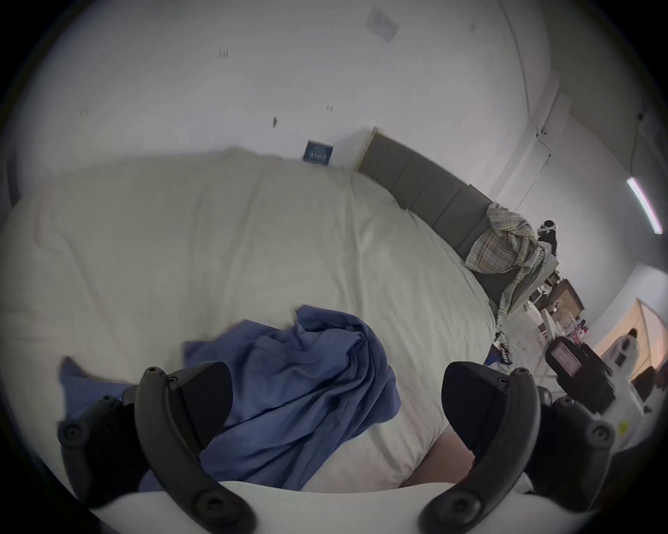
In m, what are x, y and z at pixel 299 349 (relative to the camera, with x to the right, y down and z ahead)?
(-0.047, 0.110, 0.248)

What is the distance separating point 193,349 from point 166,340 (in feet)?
0.148

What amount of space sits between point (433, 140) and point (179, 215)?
1.914 metres

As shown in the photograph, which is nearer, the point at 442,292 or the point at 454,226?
the point at 442,292

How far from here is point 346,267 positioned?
45.8cm

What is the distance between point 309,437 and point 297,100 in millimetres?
1179

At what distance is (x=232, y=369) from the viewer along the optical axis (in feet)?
0.685

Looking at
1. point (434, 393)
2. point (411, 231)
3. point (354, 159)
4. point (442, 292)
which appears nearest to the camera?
point (434, 393)

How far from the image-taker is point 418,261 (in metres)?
0.619

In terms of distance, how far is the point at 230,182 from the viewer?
20.61 inches

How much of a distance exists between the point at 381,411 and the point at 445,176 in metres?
0.916

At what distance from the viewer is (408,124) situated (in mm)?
1150

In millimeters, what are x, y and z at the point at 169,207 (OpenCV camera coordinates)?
(-393, -144, 352)

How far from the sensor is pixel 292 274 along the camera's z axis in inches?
14.97

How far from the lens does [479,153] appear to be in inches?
75.59

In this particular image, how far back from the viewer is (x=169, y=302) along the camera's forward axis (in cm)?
23.2

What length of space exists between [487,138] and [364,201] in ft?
8.436

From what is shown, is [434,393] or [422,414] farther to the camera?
[434,393]

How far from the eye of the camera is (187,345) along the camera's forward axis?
0.684ft

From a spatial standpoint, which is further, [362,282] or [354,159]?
[354,159]

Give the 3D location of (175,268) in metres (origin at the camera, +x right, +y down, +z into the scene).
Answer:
(-0.274, 0.002, 0.271)

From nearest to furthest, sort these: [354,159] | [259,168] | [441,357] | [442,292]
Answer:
[441,357] → [442,292] → [259,168] → [354,159]

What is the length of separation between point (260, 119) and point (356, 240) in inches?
30.36
